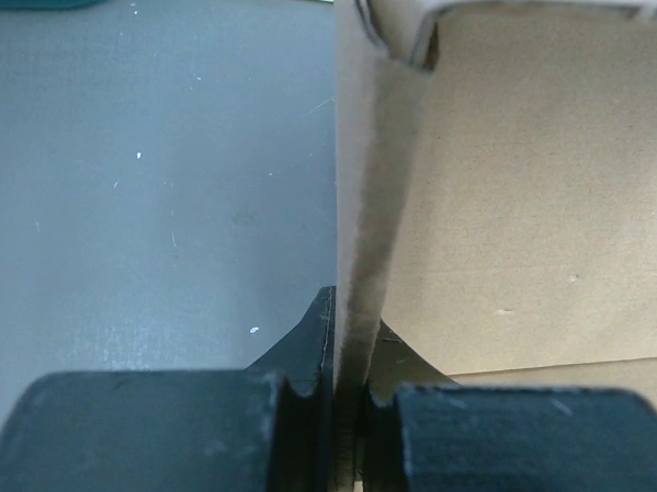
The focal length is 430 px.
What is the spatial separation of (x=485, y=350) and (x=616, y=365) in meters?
0.07

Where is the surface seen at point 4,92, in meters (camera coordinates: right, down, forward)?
(-0.166, -0.079, 0.223)

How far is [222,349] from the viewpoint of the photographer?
0.667ft

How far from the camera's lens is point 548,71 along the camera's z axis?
0.09 metres

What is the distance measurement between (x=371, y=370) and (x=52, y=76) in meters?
0.24

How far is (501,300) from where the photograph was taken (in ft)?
0.51

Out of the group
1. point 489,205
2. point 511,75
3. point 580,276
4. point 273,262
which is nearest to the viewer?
point 511,75

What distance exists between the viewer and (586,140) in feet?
0.35

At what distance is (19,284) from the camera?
20.5cm

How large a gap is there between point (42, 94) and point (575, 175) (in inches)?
9.81

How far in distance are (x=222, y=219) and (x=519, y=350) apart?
0.498 feet

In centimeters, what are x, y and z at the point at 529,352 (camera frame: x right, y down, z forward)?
(8.9, 4.7, 18.7)

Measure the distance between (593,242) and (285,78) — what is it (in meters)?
0.17

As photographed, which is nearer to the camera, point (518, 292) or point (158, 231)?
point (518, 292)

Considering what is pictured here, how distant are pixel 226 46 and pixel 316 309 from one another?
0.18 meters

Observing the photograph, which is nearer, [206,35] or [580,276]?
[580,276]

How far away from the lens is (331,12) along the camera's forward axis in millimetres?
240

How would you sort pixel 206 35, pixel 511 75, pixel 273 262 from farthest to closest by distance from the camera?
pixel 206 35 > pixel 273 262 > pixel 511 75

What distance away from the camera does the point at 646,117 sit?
0.10 metres

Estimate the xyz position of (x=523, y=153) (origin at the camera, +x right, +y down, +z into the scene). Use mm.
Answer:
(50, -24, 108)

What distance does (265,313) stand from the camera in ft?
0.68

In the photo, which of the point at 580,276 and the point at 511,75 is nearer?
the point at 511,75

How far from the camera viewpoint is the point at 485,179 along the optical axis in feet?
0.37
